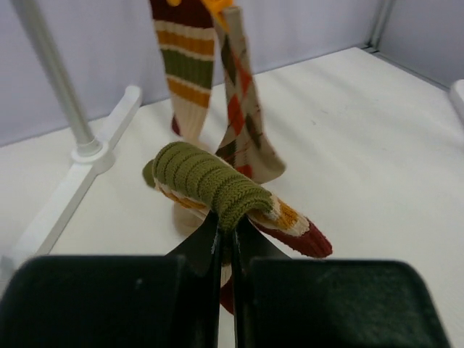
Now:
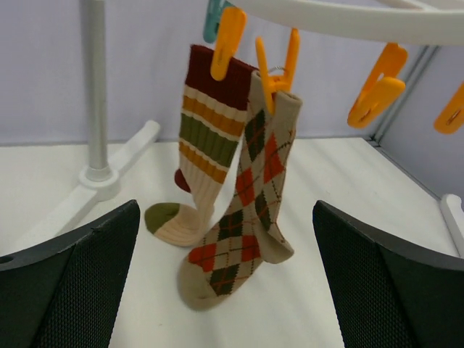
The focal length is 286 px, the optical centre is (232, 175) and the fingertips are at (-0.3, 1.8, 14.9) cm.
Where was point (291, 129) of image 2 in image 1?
[242, 36]
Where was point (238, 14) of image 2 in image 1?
out of view
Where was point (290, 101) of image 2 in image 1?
[231, 12]
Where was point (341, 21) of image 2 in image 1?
out of view
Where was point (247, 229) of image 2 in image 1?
[240, 160]
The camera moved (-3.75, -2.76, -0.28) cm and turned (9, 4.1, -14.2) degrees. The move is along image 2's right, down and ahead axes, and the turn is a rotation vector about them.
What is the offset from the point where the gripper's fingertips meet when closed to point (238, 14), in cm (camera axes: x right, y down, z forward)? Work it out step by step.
Same point in image 1: out of view, so can't triangulate
Depth ≈ 23.3 cm
Right of the camera = (x − centre x) × depth / focal length = (238 − 232) × 23.3 / 286 = 0.5 cm
Down from the camera = (y − centre y) × depth / focal length = (14 − 175) × 23.3 / 286 = -13.1 cm
From the fingertips = (right, down, depth) − fingertips = (0.5, -13.1, 23.3) − (-0.3, 1.8, 14.9) = (0.8, -14.9, 8.4) cm
Between the fingers? no
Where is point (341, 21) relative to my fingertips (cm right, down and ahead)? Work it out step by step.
Same point in image 1: out of view, so can't triangulate
Depth ≈ 15.8 cm
Right of the camera = (x − centre x) × depth / focal length = (341 − 232) × 15.8 / 286 = 6.0 cm
Down from the camera = (y − centre y) × depth / focal length = (21 − 175) × 15.8 / 286 = -8.5 cm
From the fingertips = (right, down, depth) − fingertips = (6.0, -8.5, 15.8) − (-0.3, 1.8, 14.9) = (6.3, -10.3, 0.9) cm
Between the fingers? no
